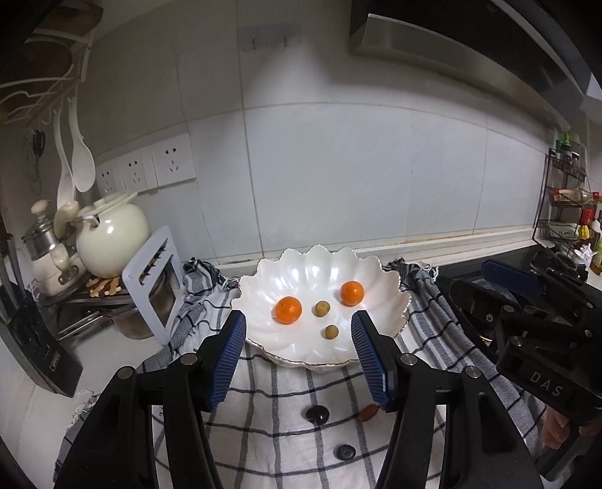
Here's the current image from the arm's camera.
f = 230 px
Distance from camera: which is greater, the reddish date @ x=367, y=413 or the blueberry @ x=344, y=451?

the reddish date

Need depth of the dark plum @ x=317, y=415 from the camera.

23.0 cm

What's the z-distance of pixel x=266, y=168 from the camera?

40.8 cm

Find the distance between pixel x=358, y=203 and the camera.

46.3 cm

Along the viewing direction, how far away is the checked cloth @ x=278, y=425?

23.6 cm

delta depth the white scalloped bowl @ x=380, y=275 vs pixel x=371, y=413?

18.2 cm

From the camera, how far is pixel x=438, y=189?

46.0 cm

